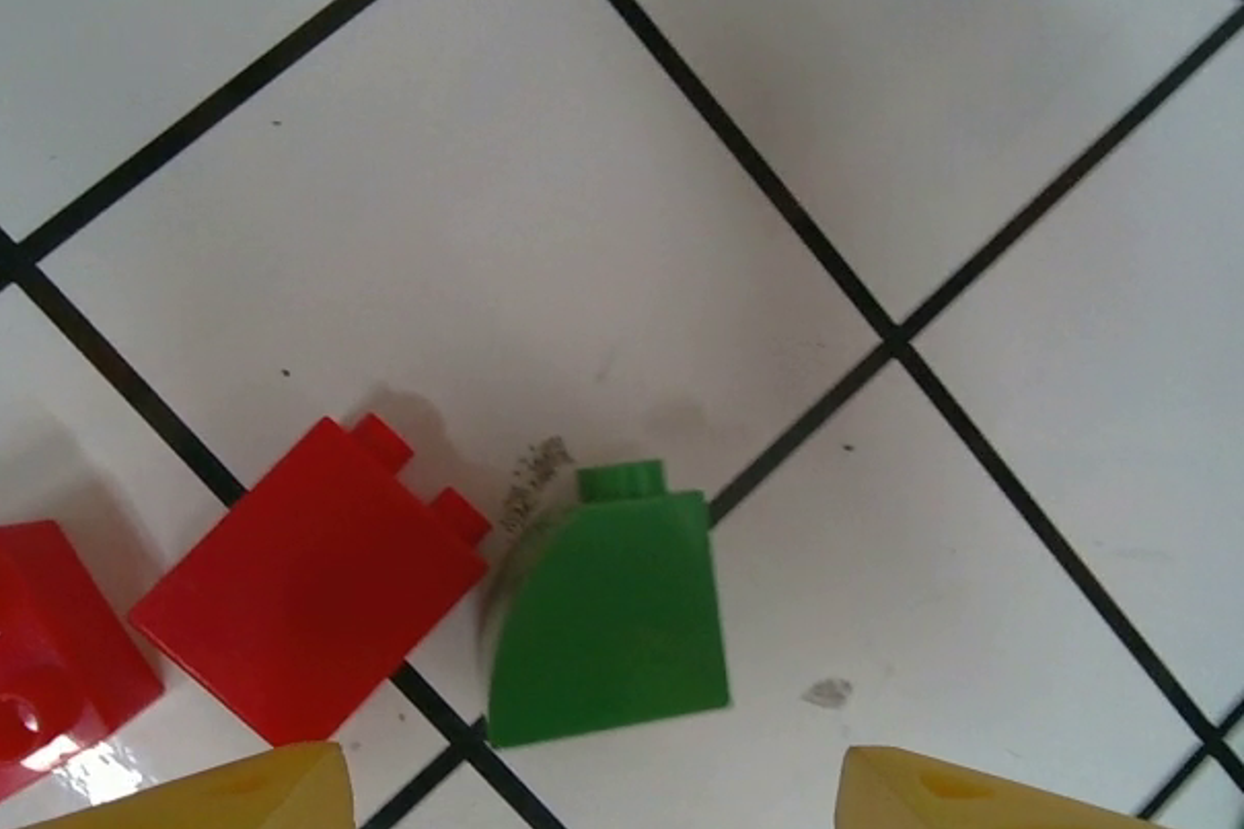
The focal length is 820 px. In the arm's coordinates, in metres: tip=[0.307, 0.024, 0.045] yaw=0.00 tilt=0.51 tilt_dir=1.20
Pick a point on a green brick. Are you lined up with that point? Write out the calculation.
Green brick: pixel (607, 618)
Where the gripper would land: (576, 755)
Error right in the image ≈ 0.004 m
Error up in the image ≈ 0.017 m
Image right, in the arm's axes = (cos(yaw), sin(yaw)) = (cos(0.00), sin(0.00)) = (1.000, 0.000)
Image up, in the arm's axes = (-sin(yaw), cos(yaw)) = (0.000, 1.000)
Move = error right · image right + error up · image up = 0.004 · (1.000, 0.000) + 0.017 · (0.000, 1.000) = (0.004, 0.017) m
New position = tip + move = (0.307, 0.024) + (0.004, 0.017) = (0.311, 0.041) m
Distance to move = √(0.004² + 0.017²) = 0.017 m
Lined up (within 0.02 m)? 0.017 < 0.02, so yes
